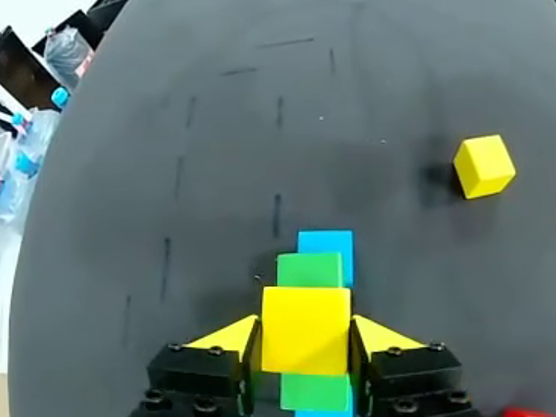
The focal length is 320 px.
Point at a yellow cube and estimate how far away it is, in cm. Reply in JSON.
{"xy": [305, 320], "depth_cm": 11.3}
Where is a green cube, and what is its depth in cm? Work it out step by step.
Pixel: (297, 269)
Edges: (278, 270), (341, 270)
Span in pixels = 341 − 278 = 63 px
Real span ≈ 2.9 cm
Depth = focal length × real span ÷ span in pixels = 320 × 2.9 ÷ 63 = 14.7 cm
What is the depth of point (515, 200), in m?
0.195
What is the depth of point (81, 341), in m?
0.197
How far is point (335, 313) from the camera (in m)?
0.113
